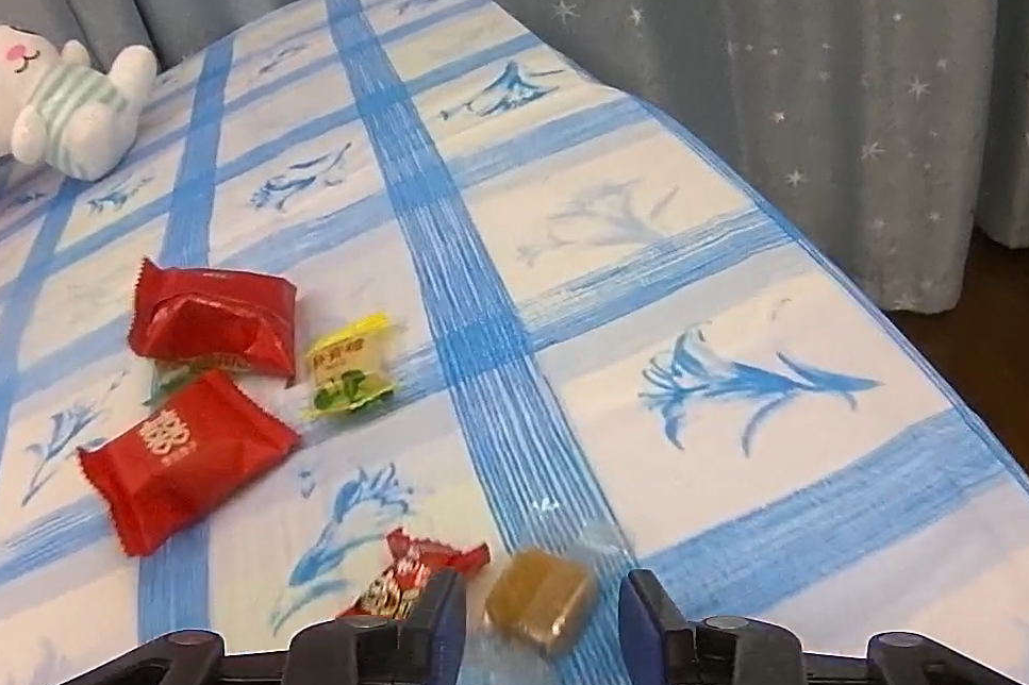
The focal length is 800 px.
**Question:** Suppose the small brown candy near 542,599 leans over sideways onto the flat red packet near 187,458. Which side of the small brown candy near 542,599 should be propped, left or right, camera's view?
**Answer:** left

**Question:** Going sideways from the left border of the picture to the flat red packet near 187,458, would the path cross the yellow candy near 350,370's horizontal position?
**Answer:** no

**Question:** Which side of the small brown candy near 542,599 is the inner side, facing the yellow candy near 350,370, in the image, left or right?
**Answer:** left

